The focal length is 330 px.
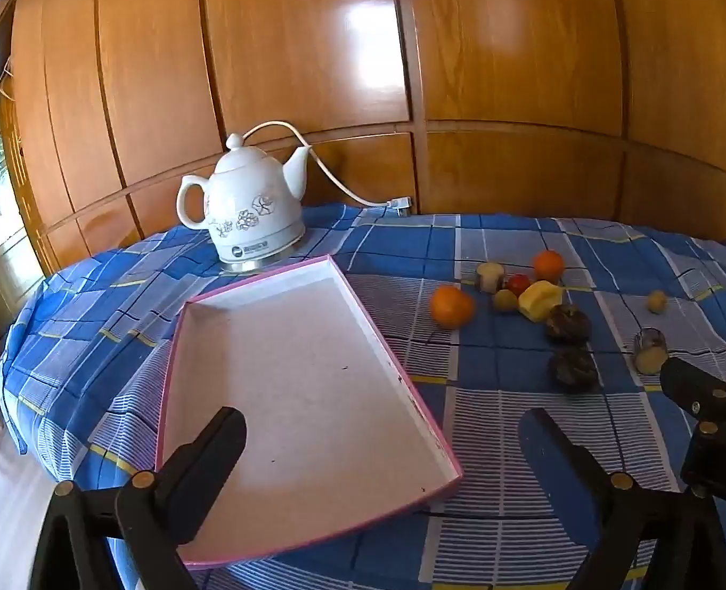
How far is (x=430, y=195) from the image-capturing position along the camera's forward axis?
0.56m

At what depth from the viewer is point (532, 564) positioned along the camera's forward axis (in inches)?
4.48

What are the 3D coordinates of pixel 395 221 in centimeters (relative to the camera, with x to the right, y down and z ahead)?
(5.2, -12.1, 52.6)

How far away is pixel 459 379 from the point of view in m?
0.24

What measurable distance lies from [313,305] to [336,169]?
0.32 meters

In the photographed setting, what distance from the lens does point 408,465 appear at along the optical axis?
0.18 metres

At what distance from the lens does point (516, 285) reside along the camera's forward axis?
316 mm

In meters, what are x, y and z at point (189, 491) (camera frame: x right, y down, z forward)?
(-0.046, 0.049, 0.065)

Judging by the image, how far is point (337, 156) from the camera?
55.0 cm

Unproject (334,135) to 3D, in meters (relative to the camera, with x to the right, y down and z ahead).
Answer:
(-0.053, -0.283, 0.532)

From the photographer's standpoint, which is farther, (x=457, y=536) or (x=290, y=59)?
(x=290, y=59)

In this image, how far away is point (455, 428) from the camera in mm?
204

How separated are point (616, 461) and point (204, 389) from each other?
33.5 centimetres

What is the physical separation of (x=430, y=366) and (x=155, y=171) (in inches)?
30.20

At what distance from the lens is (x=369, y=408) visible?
0.23 meters

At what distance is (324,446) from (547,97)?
57.0cm

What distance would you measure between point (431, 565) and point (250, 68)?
70.9 cm

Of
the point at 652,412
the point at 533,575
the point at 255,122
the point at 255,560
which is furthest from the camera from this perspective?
the point at 255,122

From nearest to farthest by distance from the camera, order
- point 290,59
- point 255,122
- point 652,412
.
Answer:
point 652,412 → point 290,59 → point 255,122

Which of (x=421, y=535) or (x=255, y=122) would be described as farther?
(x=255, y=122)

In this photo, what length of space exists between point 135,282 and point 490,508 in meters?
0.64

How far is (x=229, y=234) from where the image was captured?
1.404 ft

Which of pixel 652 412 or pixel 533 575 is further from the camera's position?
pixel 652 412
